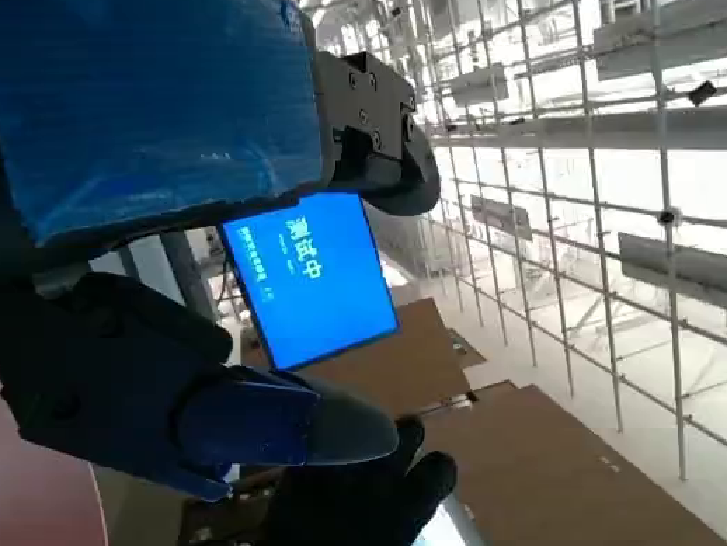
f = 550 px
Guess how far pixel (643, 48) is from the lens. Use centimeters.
305.9cm.

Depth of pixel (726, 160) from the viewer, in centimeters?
286.9cm.

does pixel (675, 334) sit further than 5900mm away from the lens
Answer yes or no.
No.

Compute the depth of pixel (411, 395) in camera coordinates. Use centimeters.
379.9cm.

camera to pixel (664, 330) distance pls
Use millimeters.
3681mm.

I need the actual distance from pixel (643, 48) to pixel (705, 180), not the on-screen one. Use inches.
30.6in.

